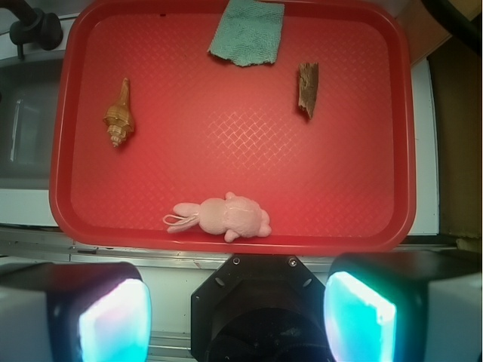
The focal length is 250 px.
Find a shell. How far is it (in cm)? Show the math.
Location: (118, 119)
Endpoints: (105, 114), (129, 111)
Span in the image = sqrt((129 - 105)^2 + (114 - 111)^2) = 24 px
True span: about 2.7 cm
Distance from the camera = focal length * true span / span in the image = 250 * 2.7 / 24 = 28.1 cm
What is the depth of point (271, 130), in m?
0.293
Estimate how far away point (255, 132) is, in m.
0.293
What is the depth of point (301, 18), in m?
0.300
